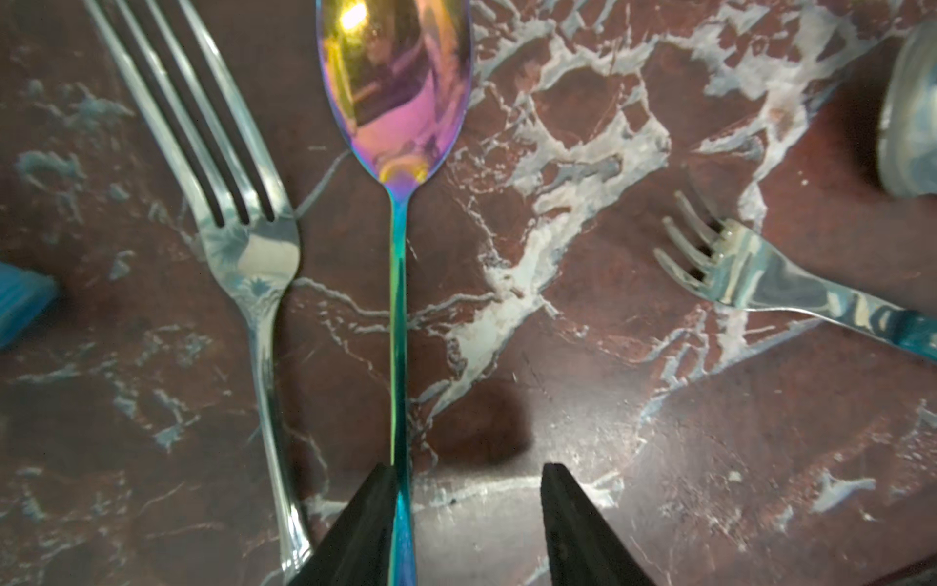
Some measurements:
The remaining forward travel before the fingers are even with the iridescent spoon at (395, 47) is 37mm.
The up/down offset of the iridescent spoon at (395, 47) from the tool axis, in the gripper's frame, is 102mm up.
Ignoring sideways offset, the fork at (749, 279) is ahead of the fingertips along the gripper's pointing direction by 35mm.
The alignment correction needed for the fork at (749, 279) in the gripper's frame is 92mm right and 43mm up.
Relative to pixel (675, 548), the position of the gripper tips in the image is higher.
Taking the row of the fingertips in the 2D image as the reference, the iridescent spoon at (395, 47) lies above it.
